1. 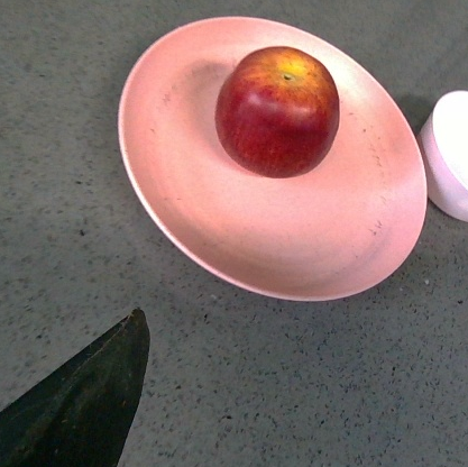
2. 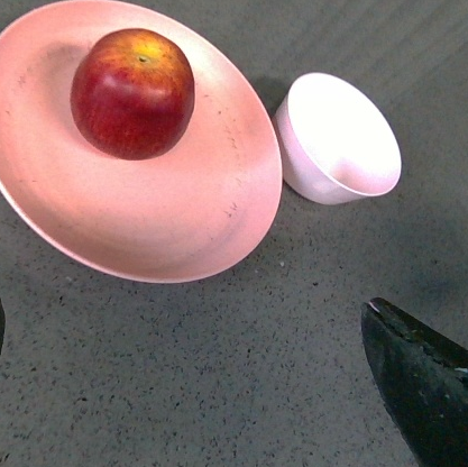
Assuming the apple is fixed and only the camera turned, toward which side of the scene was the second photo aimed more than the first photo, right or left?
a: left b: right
b
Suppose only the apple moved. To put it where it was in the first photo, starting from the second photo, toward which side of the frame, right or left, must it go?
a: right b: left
a
